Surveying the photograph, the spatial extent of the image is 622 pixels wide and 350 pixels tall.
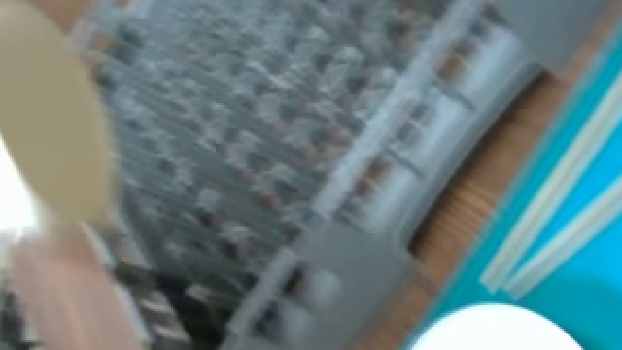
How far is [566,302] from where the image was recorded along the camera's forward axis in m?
0.373

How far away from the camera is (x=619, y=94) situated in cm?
39.5

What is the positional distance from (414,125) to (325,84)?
0.550 feet

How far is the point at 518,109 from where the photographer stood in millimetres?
441

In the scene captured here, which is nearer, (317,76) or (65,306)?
(317,76)

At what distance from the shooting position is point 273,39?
61.7 centimetres

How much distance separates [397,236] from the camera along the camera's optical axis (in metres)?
0.431

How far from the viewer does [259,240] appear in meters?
0.539

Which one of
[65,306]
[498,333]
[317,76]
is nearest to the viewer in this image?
[498,333]

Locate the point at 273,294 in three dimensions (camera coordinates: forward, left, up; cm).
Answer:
(39.8, 2.5, -7.6)

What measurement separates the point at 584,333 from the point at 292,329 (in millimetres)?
178

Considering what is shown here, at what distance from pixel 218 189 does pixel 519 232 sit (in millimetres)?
289

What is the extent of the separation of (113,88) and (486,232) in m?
0.545

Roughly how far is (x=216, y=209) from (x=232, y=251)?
0.050 m

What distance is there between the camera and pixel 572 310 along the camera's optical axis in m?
0.370

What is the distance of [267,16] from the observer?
25.04 inches

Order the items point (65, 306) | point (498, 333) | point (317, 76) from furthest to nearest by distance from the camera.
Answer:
point (65, 306)
point (317, 76)
point (498, 333)

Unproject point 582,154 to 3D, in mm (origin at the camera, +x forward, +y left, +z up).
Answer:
(397, -165, 12)

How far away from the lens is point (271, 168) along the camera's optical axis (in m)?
0.560

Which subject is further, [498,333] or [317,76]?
[317,76]

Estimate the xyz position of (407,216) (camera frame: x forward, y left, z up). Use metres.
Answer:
(0.428, -0.064, -0.029)

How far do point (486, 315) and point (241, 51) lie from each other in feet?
1.287
